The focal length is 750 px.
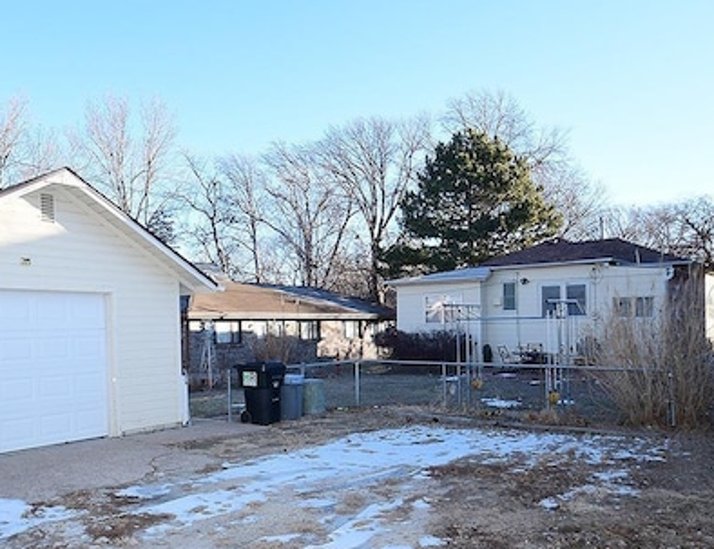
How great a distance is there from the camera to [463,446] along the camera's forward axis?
10.3m

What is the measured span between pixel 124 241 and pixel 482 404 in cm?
731

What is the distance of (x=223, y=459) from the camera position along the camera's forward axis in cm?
942

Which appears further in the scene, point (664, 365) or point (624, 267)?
point (624, 267)

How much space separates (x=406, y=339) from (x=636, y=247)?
779cm

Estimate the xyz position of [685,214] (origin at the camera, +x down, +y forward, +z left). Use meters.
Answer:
(-2.80, 36.01, -15.01)

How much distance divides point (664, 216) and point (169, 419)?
31677mm

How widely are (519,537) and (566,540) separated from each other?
34 centimetres

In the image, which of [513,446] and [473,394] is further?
[473,394]

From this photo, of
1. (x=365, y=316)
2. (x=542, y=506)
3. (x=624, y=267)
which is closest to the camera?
(x=542, y=506)

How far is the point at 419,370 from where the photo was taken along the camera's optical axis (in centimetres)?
2482

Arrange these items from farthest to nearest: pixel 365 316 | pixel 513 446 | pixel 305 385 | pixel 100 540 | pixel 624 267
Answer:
pixel 365 316 → pixel 624 267 → pixel 305 385 → pixel 513 446 → pixel 100 540

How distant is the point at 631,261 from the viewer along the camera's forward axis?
22960 mm

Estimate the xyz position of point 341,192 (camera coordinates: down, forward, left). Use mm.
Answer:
(-4655, 42654, 917)

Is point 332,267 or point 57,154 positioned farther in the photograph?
point 332,267

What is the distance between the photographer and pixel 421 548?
18.8 feet

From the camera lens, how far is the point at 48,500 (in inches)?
284

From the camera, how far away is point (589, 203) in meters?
41.5

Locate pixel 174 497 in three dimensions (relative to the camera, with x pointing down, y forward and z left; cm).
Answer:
(220, 738, 181)

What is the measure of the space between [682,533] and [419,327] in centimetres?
2060

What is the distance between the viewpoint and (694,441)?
34.4 feet

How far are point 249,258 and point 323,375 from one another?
20.8m

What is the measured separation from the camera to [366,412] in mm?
14077
